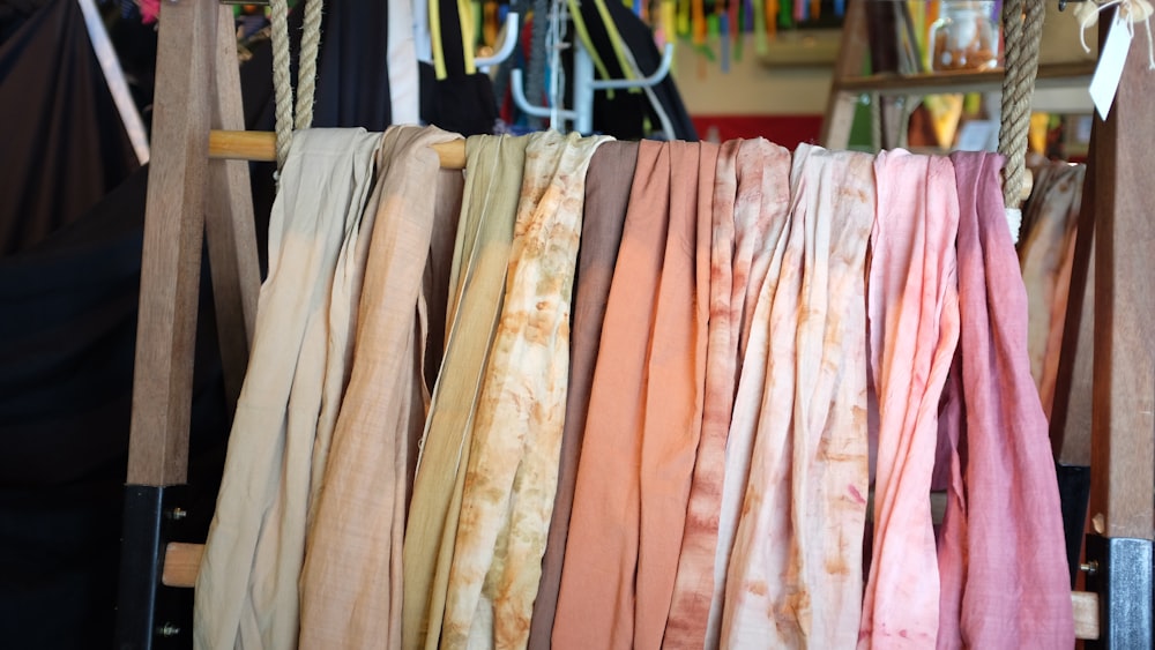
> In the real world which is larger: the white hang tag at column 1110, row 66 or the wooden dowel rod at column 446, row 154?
The wooden dowel rod is bigger in reality.
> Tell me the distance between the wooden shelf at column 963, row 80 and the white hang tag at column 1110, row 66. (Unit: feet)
My estimate is 2.4 feet.
